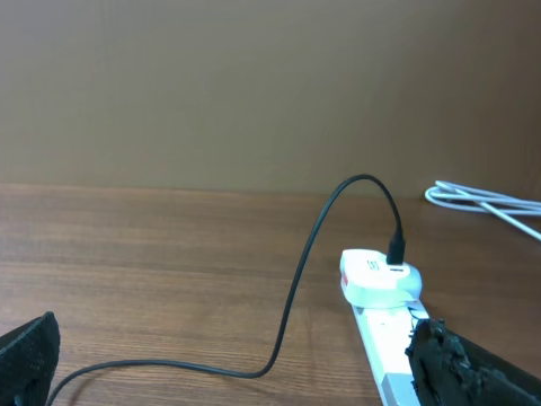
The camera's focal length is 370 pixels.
Measured from the camera, point <215, 53> is 0.55 m away.
Measured from the camera, point <345, 106> sits behind point <173, 327> by 0.26 m.
By my estimate, point <109, 33> is 0.52 m from the camera.
